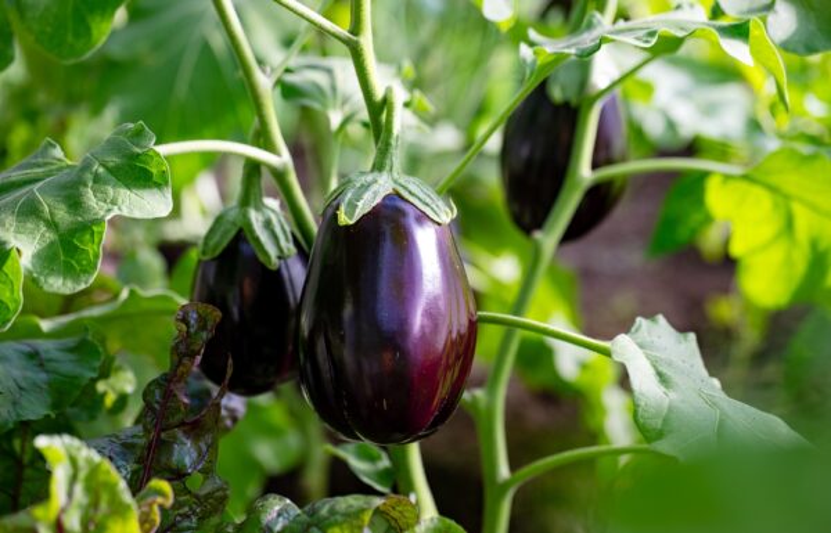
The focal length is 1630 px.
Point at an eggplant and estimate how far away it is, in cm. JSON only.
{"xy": [387, 324], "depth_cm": 82.5}
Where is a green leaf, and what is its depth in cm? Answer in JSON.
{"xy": [689, 398], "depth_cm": 85.8}
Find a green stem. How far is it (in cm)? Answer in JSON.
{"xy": [665, 168], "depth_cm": 113.2}
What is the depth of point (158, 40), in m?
1.501
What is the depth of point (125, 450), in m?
0.909
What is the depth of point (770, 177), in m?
1.139
